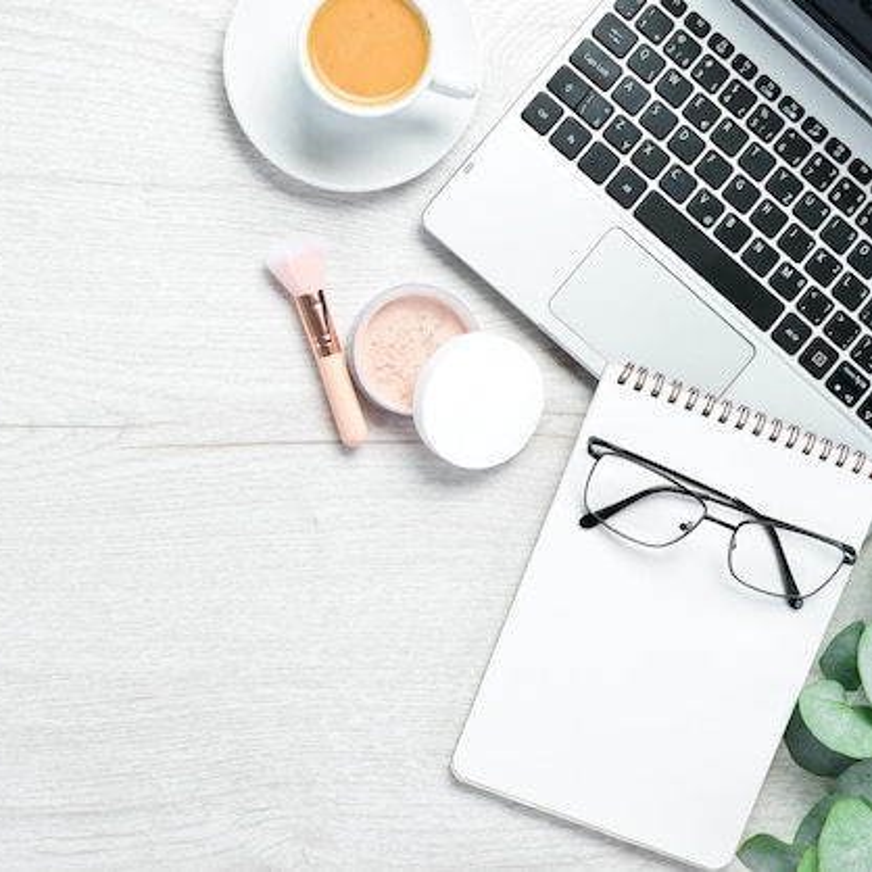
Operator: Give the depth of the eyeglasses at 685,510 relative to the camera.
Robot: 1047mm
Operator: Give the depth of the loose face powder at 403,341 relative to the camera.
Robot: 1067mm
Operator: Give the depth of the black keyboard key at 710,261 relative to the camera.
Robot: 1030mm
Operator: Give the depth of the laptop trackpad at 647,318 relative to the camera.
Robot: 1044mm
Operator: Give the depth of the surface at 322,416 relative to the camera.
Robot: 1061mm
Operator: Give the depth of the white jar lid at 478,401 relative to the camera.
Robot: 1040mm
